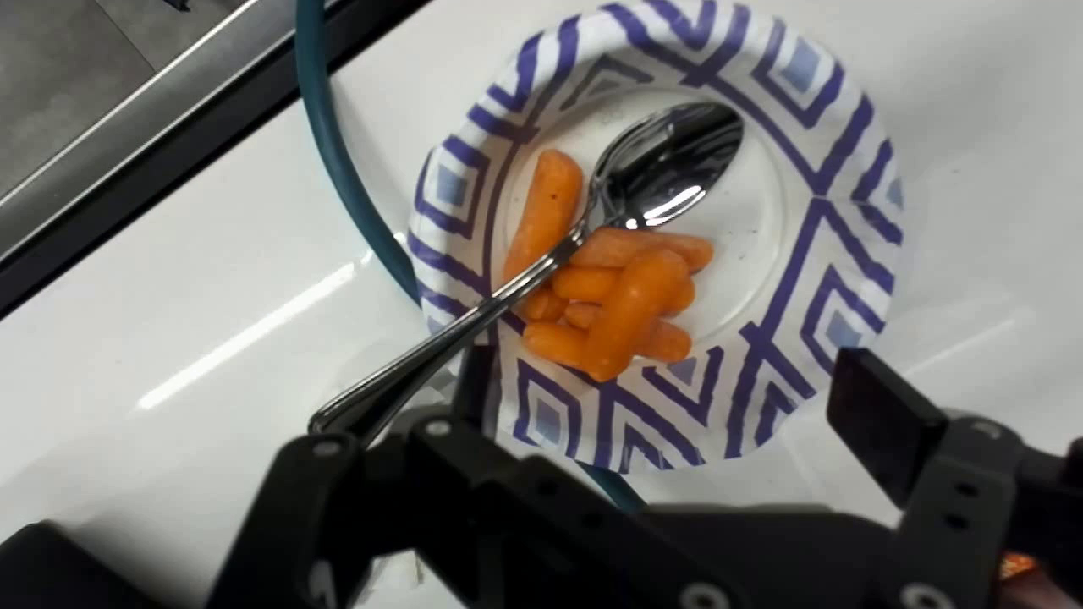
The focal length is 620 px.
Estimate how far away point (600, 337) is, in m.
0.21
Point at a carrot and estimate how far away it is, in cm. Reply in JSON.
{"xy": [656, 271], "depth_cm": 20.2}
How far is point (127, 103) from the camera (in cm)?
25.0
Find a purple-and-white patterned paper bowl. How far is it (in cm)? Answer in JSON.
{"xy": [799, 214], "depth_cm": 20.9}
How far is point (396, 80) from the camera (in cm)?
20.0
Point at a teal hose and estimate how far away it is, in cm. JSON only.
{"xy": [310, 47], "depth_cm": 19.4}
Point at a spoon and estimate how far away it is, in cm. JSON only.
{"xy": [663, 161], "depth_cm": 20.4}
